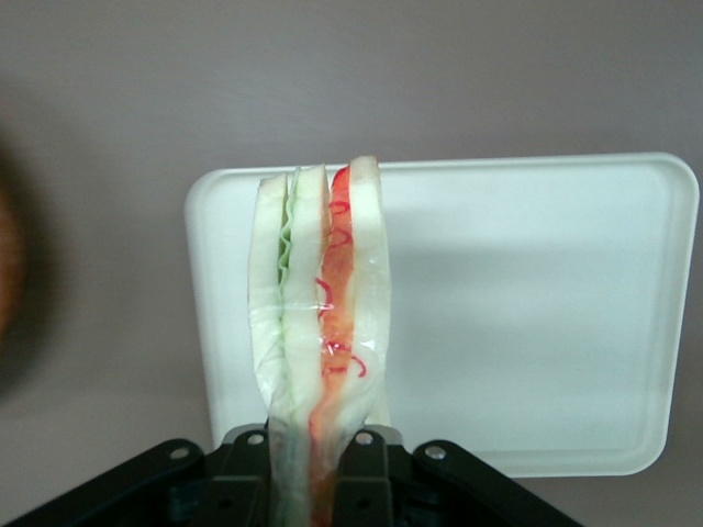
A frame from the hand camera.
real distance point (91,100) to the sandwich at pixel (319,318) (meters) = 0.296
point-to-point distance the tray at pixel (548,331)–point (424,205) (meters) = 0.143
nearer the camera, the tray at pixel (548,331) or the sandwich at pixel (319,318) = sandwich
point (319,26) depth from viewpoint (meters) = 0.302
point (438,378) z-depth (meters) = 0.353
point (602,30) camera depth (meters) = 0.297
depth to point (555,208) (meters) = 0.322
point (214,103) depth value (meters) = 0.315
